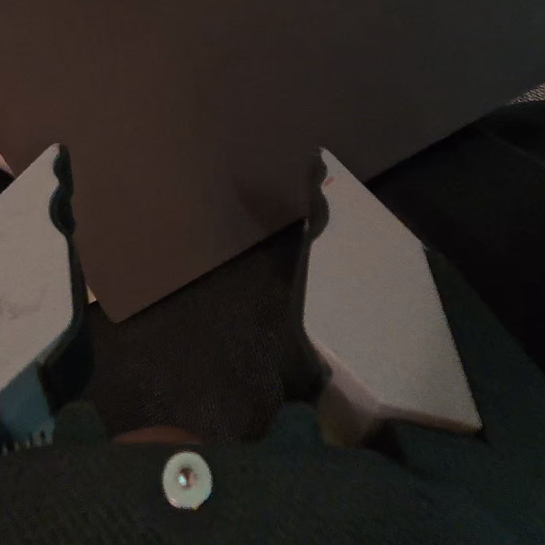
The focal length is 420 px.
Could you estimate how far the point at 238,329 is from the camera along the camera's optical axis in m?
0.234

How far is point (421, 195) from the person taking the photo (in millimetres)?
248

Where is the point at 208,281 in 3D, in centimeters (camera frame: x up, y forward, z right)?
(-0.4, 26.2, -4.0)

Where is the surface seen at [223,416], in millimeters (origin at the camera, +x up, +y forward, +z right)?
(-62, 207, -24)

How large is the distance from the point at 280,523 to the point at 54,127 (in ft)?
0.769

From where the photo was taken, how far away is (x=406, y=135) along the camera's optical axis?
9.55 inches

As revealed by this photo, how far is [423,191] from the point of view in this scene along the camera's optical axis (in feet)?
0.818

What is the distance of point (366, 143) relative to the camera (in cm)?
24.2

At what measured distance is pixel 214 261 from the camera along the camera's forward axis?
256mm

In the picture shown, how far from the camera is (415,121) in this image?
240 millimetres

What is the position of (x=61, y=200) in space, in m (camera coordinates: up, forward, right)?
(0.018, 0.096, -0.052)

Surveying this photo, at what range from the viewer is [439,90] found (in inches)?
9.29

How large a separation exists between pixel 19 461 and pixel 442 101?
25.2 centimetres

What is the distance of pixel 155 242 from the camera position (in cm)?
24.9
